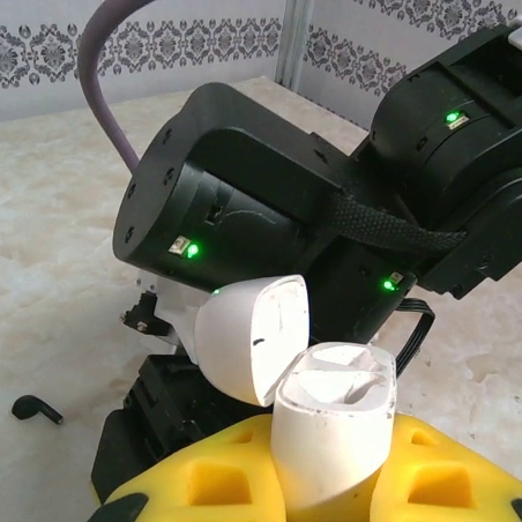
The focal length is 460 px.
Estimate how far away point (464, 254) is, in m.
0.161
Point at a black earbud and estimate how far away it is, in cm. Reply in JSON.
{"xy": [35, 408], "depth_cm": 30.5}
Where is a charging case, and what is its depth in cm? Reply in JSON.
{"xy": [333, 450], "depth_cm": 6.8}
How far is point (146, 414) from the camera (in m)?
0.217
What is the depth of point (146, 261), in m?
0.149
